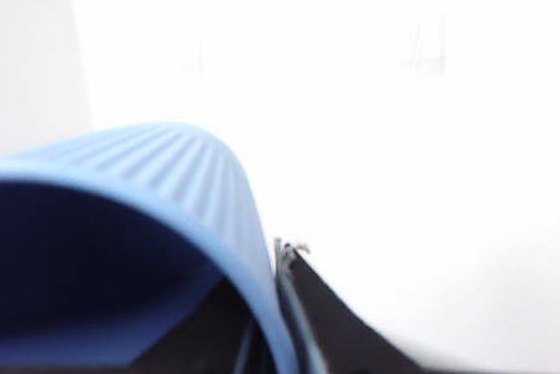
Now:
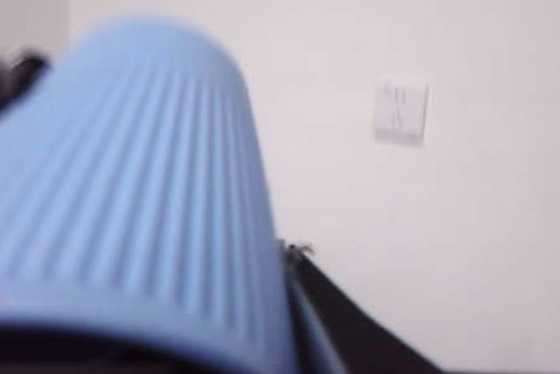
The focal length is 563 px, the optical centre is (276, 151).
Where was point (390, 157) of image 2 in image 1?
[420, 93]
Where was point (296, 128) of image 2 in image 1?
[319, 80]
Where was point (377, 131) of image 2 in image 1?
[402, 68]
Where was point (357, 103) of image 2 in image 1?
[377, 43]
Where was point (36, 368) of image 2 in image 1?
on the gripper
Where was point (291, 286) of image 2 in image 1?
on the gripper
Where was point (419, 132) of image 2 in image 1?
[446, 61]
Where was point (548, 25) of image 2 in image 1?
out of view
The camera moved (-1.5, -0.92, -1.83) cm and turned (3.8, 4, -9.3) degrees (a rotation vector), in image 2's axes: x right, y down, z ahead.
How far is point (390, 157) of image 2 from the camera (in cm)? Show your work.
In image 1: (420, 93)
Lens distortion: small
Corrected for the turn = (420, 93) rotated by (-3.8, -4, 9.3) degrees = (383, 151)
Shift in x = 383 - 390 = -7 px, too small to triangulate
Depth ≈ 90.5 cm
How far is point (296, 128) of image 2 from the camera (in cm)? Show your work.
In image 1: (319, 80)
Lens distortion: small
Corrected for the turn = (319, 80) rotated by (-3.8, -4, 9.3) degrees = (287, 122)
Shift in x = 287 - 296 = -9 px, too small to triangulate
Depth ≈ 102.0 cm
